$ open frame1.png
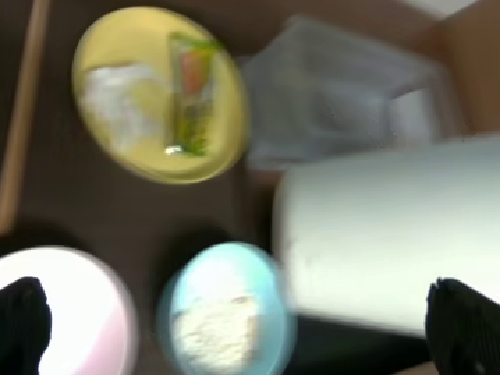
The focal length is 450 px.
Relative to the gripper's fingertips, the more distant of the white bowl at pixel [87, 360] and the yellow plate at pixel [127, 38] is the yellow plate.
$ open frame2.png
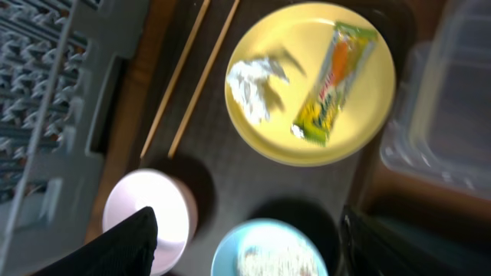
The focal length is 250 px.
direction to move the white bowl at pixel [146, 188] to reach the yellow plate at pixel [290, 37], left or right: right
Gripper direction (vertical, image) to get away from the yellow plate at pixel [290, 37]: down.
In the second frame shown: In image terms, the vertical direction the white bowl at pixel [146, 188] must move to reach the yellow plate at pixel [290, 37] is up.
